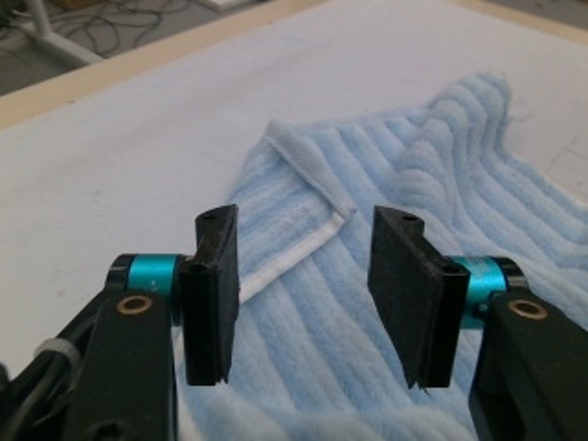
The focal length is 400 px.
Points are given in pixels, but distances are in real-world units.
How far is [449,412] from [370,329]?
0.041 metres

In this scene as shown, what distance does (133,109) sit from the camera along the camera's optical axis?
10.35 inches

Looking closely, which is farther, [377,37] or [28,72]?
[28,72]

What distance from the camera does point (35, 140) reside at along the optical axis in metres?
0.232

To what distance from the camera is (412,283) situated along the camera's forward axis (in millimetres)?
85

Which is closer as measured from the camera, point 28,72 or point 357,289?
point 357,289

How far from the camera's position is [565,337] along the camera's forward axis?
6.4 cm

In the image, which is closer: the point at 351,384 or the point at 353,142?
the point at 351,384

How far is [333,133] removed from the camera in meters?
0.265

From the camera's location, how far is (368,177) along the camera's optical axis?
0.238m

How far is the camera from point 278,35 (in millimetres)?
359

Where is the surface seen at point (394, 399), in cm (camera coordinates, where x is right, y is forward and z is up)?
(3.7, 15.2, -6.7)

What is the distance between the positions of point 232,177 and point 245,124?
2.14 inches

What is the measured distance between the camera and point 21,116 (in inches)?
9.83

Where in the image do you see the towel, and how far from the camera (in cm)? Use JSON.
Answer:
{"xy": [445, 184], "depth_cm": 23.1}

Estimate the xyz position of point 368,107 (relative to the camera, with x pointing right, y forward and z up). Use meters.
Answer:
(0.053, 0.292, 0.081)

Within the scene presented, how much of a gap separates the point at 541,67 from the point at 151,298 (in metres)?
0.406

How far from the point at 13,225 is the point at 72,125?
8.6cm
